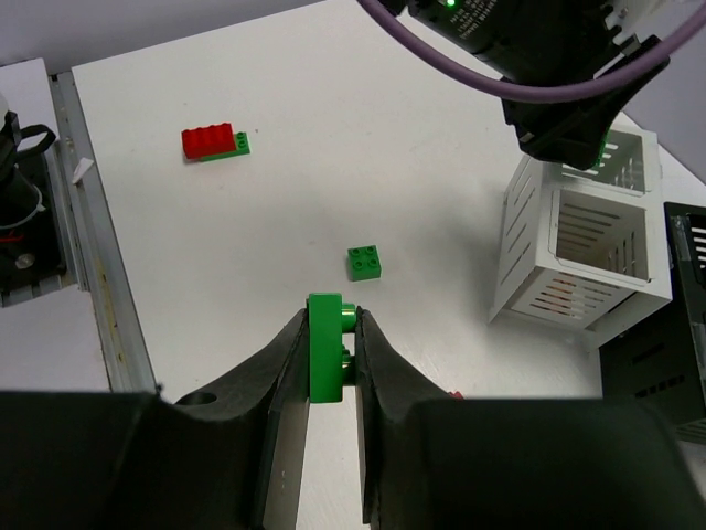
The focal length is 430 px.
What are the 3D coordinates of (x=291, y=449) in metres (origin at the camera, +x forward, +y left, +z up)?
(0.091, 0.013, -0.038)

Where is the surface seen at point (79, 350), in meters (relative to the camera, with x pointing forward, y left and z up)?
(0.433, 0.277, -0.080)

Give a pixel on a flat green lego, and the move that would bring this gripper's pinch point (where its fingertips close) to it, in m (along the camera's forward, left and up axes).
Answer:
(325, 348), offset (-0.025, 0.002, -0.006)

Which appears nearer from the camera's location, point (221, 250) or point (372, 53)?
point (221, 250)

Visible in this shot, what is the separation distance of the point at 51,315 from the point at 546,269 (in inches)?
19.22

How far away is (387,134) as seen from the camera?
591mm

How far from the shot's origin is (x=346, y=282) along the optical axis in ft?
1.571

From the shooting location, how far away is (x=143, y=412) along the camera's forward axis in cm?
3.4

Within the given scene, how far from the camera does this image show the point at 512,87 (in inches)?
11.15

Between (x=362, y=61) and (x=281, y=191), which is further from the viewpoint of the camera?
(x=362, y=61)

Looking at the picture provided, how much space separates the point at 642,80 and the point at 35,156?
65.0cm

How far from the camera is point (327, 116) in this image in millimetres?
606

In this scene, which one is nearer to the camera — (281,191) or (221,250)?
(221,250)

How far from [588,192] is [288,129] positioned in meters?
0.387

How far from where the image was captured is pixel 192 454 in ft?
0.145

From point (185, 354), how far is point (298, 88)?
41.4 cm

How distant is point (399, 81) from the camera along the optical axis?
2.118 ft

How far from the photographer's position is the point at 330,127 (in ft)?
1.953
